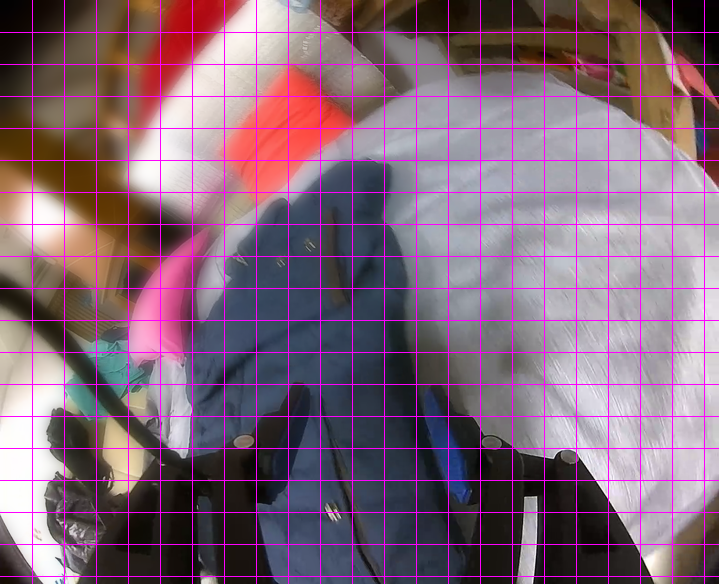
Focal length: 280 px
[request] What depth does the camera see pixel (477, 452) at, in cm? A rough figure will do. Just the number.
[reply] 7
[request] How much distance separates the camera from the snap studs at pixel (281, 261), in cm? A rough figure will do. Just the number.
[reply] 31
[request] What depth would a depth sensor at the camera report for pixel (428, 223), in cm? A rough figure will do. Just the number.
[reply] 25
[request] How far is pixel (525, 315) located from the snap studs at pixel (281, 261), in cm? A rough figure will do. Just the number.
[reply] 26
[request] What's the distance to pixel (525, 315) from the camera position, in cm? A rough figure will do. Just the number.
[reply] 14
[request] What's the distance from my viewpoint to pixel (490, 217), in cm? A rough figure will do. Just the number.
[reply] 20
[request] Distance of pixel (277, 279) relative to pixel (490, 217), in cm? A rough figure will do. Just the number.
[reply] 23
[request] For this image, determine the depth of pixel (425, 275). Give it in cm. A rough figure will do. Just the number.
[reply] 23
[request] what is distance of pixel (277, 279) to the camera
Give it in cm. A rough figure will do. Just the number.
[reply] 30
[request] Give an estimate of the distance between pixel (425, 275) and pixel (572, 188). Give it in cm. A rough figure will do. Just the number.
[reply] 15
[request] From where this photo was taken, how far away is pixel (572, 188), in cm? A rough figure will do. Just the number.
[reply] 15
